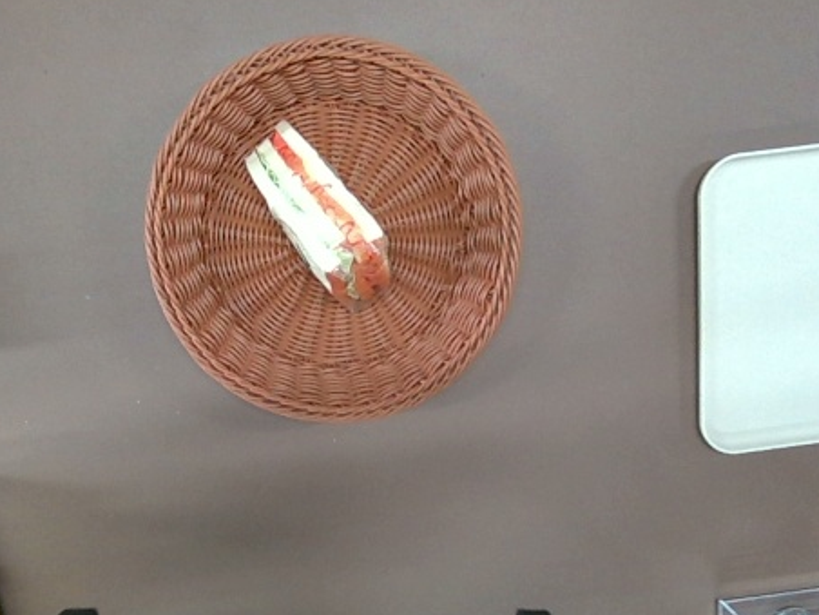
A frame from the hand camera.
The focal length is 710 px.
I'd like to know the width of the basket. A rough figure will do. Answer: About 0.29 metres
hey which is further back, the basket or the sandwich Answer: The basket
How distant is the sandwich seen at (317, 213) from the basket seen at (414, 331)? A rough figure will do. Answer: About 0.15 metres
